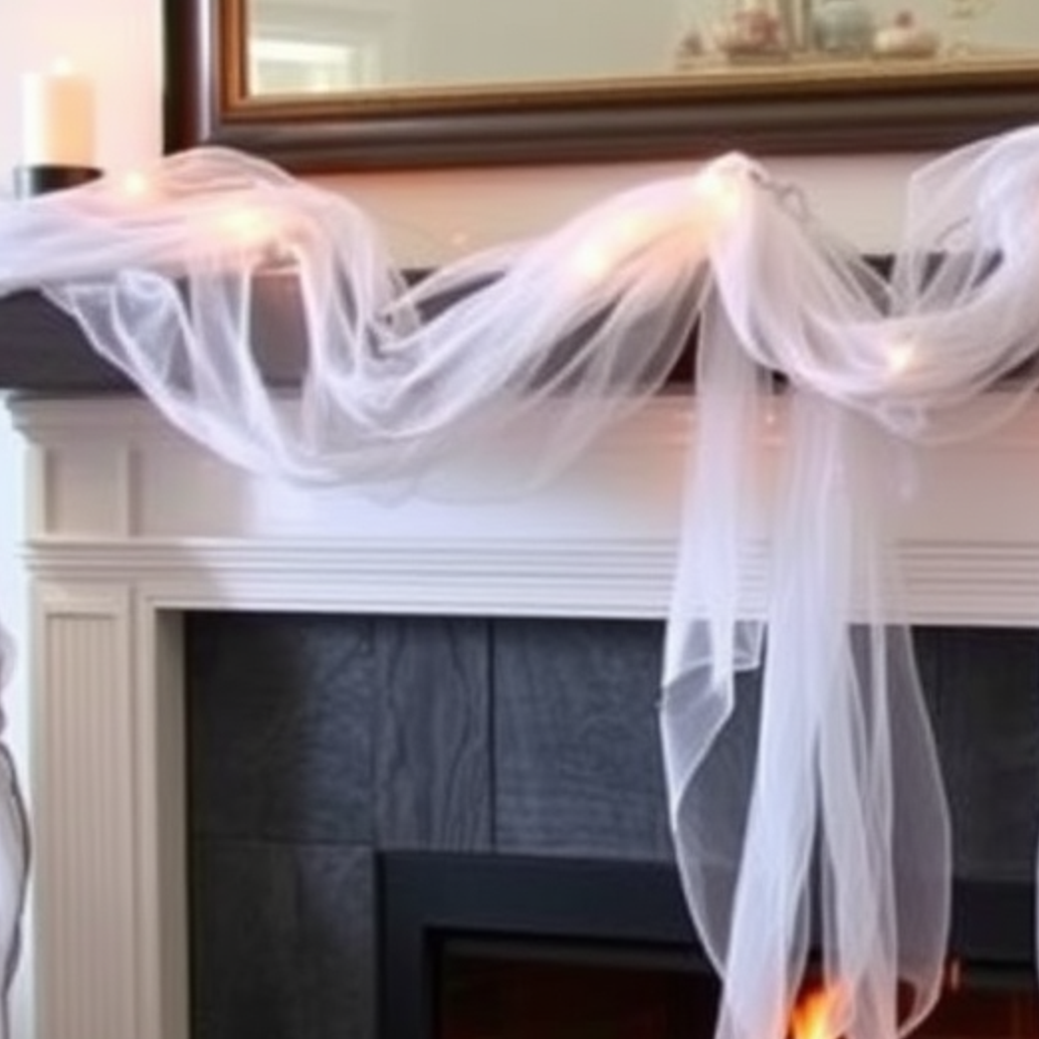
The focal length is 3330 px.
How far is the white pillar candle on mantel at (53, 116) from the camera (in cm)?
334.4
